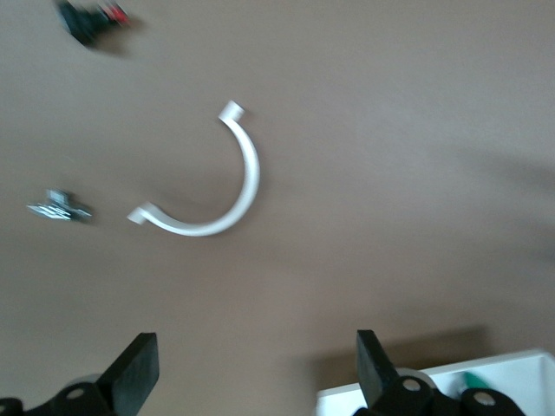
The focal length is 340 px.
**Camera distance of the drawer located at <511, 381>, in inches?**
16.9 inches from the camera.

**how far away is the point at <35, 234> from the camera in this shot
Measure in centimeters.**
Somewhere near 45.0 centimeters.

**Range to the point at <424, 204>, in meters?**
0.420 meters.

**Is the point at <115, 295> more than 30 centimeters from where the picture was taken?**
Yep.

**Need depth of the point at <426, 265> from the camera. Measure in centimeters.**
43.6 centimeters from the camera.

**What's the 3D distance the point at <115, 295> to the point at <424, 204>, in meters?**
Estimated: 0.430 meters.

